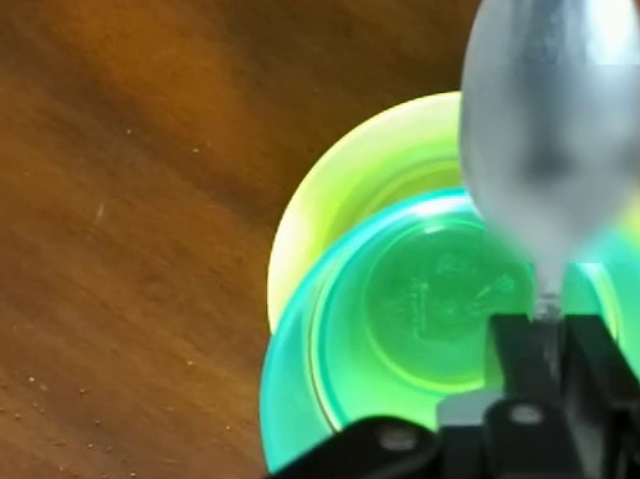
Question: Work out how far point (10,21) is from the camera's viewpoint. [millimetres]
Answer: Point (10,21) sits about 320 millimetres away.

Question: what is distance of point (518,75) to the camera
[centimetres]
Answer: It's 15.8 centimetres away.

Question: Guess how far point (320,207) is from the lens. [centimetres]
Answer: It's roughly 27.5 centimetres from the lens.

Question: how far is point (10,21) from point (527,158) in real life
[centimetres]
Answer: Roughly 22.2 centimetres.

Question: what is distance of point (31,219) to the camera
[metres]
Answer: It's 0.324 metres away.

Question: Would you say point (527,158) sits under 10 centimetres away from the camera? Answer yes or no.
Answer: No

